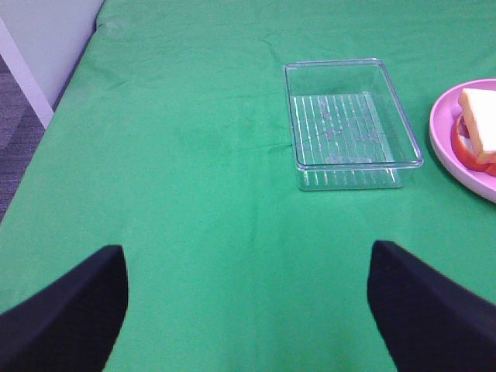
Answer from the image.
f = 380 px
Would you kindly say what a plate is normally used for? Serving or holding food
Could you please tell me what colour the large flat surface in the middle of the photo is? The large flat surface is green.
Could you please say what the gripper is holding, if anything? Nothing
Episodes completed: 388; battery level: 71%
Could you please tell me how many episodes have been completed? So far, 388 episodes have been completed.
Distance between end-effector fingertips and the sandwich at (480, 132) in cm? 40.3
